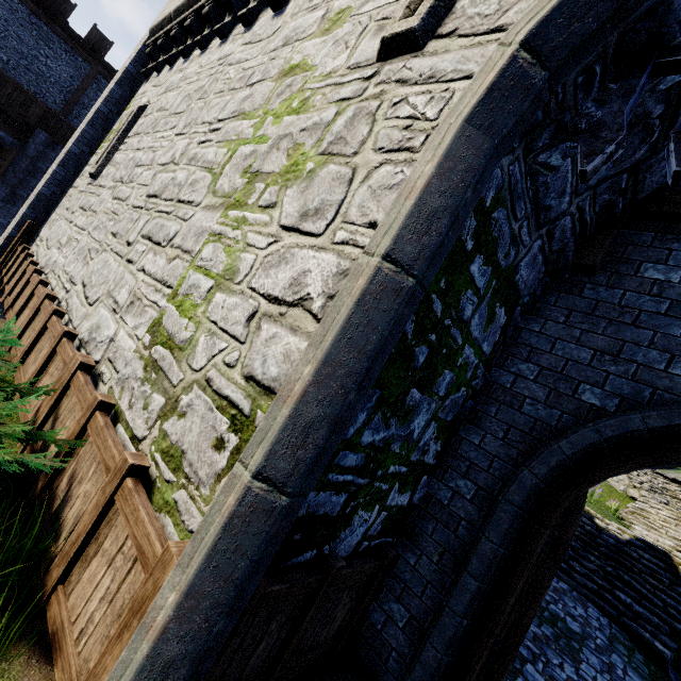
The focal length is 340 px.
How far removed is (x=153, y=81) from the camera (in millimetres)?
9523

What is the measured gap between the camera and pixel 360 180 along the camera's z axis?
2.63 meters

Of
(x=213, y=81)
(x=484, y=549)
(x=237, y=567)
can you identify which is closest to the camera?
(x=237, y=567)

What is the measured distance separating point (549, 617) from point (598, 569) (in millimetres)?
3998

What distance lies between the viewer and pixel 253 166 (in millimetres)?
3762

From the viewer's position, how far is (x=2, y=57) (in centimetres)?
1794

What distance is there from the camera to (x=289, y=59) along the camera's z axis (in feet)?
14.9

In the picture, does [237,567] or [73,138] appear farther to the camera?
[73,138]

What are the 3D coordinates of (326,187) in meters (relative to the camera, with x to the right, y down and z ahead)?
(-0.12, -1.27, 2.84)

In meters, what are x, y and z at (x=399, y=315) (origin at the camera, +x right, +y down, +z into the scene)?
(0.33, -0.14, 1.92)

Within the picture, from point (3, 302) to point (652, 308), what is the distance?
11389 mm

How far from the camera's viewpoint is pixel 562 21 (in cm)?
192

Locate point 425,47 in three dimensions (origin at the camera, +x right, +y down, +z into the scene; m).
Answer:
(0.71, -2.47, 2.87)

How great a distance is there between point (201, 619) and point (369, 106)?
378 centimetres

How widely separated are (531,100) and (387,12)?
2536mm

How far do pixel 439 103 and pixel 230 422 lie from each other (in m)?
2.73

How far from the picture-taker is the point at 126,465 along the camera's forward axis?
8.04ft

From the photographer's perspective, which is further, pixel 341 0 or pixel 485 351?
pixel 341 0

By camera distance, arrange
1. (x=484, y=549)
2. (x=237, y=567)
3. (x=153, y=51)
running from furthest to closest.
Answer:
(x=153, y=51)
(x=484, y=549)
(x=237, y=567)

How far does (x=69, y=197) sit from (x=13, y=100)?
9684mm

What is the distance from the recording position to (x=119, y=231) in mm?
5645

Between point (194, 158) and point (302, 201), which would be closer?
point (302, 201)

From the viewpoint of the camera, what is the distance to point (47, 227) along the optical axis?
955cm
